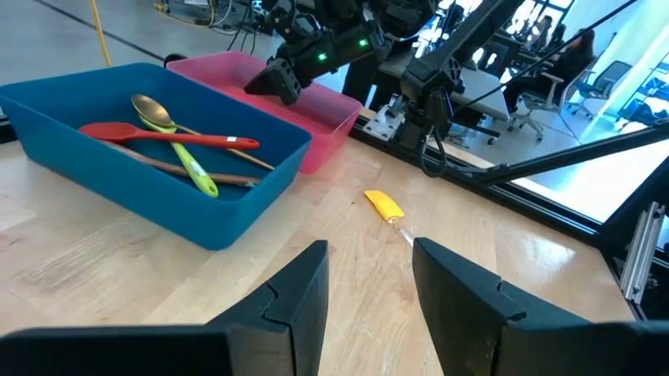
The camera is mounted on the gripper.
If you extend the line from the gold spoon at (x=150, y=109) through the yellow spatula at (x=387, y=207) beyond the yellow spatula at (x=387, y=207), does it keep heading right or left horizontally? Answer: right
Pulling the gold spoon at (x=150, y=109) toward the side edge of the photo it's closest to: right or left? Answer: left
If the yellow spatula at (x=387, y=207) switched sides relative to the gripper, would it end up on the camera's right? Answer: no
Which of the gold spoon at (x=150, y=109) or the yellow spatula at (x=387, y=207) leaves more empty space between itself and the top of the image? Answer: the yellow spatula
